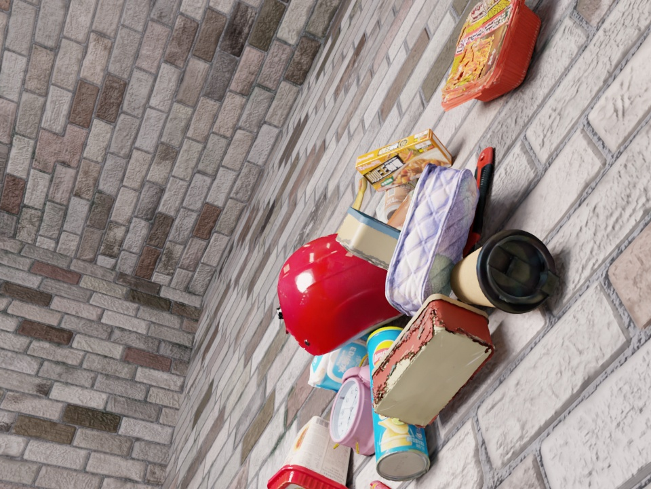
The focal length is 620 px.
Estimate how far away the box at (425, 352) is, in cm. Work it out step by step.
Edge pixels: (474, 307), (386, 416)
Actual size across the line of sight ~ 17.0 cm
Apparent size = sqrt((474 - 386)**2 + (416 - 307)**2) = 140 px
Depth = focal length * actual size / apparent size = 620 * 17.0 / 140 = 75.3 cm
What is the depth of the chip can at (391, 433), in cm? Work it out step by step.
Edge pixels: (392, 326), (404, 481)
Actual size across the line of sight ~ 21.5 cm
Apparent size = sqrt((404 - 392)**2 + (481 - 326)**2) = 155 px
Depth = focal length * actual size / apparent size = 620 * 21.5 / 155 = 86.0 cm
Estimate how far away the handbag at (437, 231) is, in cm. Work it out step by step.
Edge pixels: (453, 167), (409, 316)
Actual size across the line of sight ~ 20.3 cm
Apparent size = sqrt((453 - 409)**2 + (316 - 167)**2) = 155 px
Depth = focal length * actual size / apparent size = 620 * 20.3 / 155 = 81.2 cm
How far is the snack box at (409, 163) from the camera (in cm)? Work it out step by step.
Edge pixels: (364, 177), (444, 146)
Actual size across the line of sight ~ 14.7 cm
Apparent size = sqrt((444 - 364)**2 + (177 - 146)**2) = 86 px
Depth = focal length * actual size / apparent size = 620 * 14.7 / 86 = 106.0 cm
